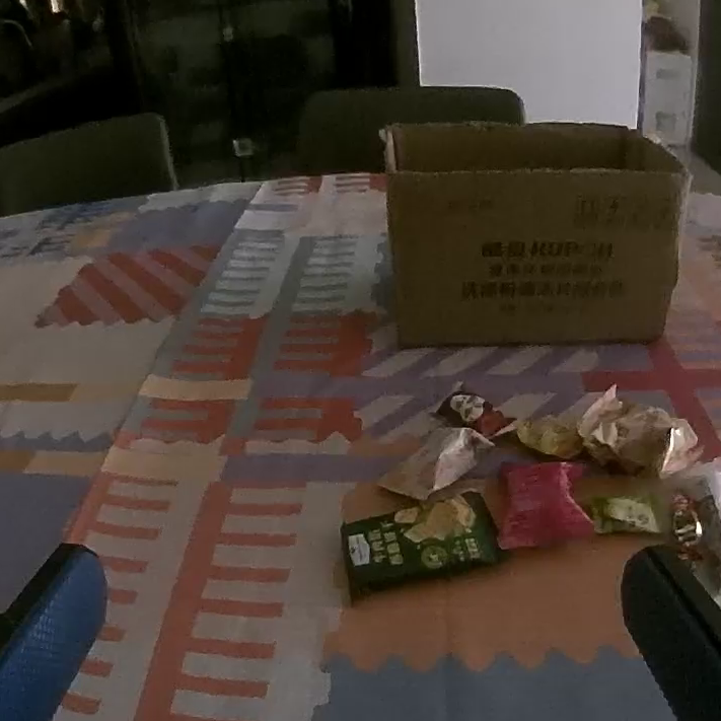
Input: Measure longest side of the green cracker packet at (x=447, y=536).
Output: 8.6 cm.
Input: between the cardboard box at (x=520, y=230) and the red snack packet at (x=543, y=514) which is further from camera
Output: The cardboard box.
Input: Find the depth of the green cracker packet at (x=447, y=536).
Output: 33.4 cm.
